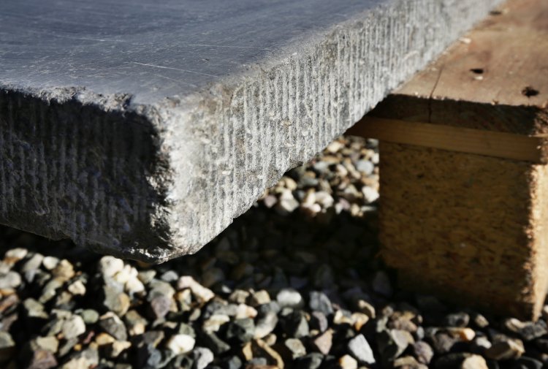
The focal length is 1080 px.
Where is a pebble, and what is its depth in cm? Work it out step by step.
Position in the image: (505, 350)
Edge pixels: (485, 353), (523, 347)
Size in the image = √((523 - 485)² + (353 - 347)²) = 38 px
Actual size ≈ 2.0 cm
Distance = focal length · actual size / size in the image = 1080 · 2.0 / 38 = 56.8 cm
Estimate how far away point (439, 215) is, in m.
0.60
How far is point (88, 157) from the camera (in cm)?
41.1
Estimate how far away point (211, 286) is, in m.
0.63
